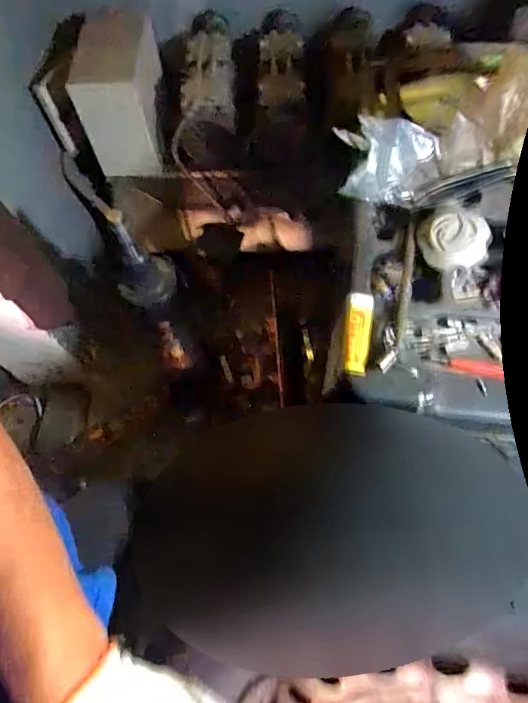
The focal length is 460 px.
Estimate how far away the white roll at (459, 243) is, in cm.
58.8
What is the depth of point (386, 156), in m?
0.61
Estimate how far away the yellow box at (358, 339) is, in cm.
54.6
